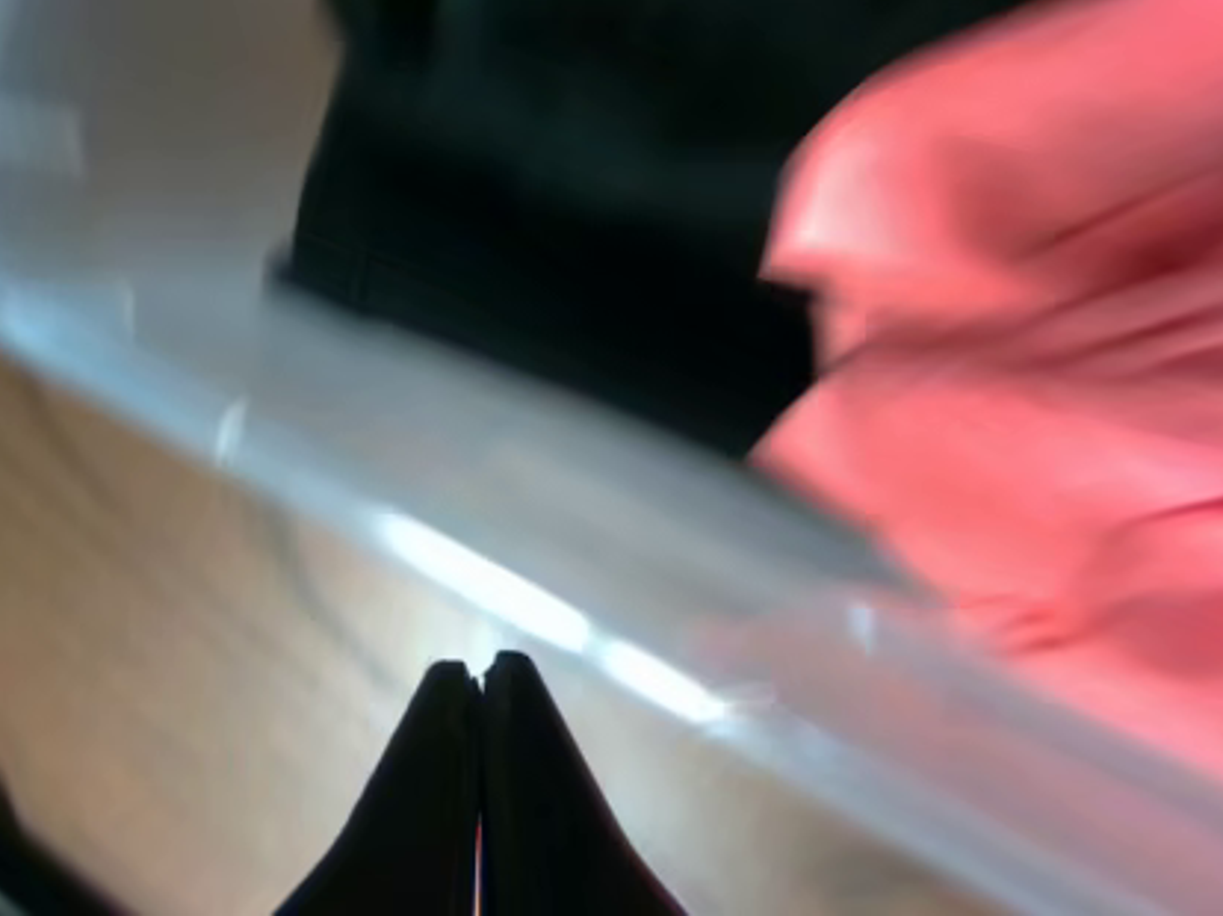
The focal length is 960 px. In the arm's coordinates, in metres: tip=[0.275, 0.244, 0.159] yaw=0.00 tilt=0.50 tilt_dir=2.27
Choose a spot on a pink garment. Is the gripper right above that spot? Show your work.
Pink garment: at (1109, 211)
Spot straight below the gripper: (694, 483)
Error right in the picture ~ 0.071 m
Error up in the picture ~ 0.058 m
Picture right, in the arm's axes = (cos(yaw), sin(yaw)) = (cos(0.00), sin(0.00)) = (1.000, 0.000)
Picture up, in the arm's axes = (-sin(yaw), cos(yaw)) = (0.000, 1.000)
Move = error right * picture right + error up * picture up = 0.071 * (1.000, 0.000) + 0.058 * (0.000, 1.000) = (0.071, 0.058) m
Target = tip + move = (0.275, 0.244) + (0.071, 0.058) = (0.346, 0.302) m
Length of the move = sqrt(0.071**2 + 0.058**2) = 0.092 m
Lined up (within 0.02 m)? 0.092 >= 0.02, so no
